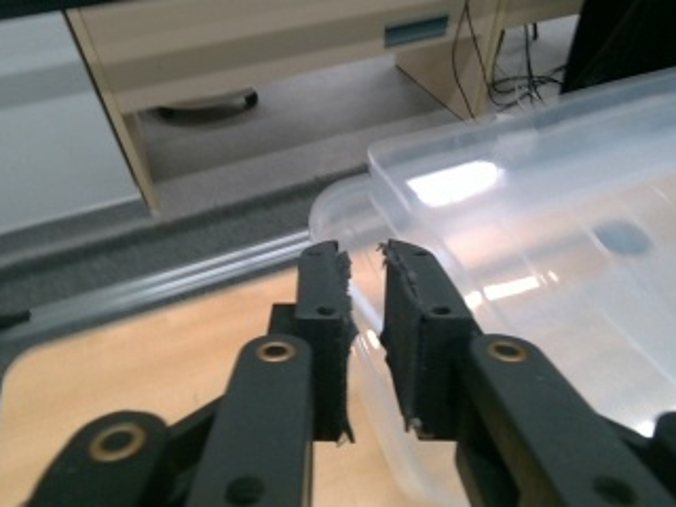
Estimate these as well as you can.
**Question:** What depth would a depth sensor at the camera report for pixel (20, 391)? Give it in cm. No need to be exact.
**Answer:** 34

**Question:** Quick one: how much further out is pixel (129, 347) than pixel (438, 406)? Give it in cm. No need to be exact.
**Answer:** 28

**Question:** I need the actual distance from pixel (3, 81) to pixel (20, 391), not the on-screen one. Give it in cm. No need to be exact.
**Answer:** 97

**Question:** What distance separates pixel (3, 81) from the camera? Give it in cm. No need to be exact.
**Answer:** 99

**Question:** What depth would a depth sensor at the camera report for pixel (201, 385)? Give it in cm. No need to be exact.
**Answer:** 34

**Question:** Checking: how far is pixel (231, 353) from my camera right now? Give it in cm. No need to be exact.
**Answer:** 36

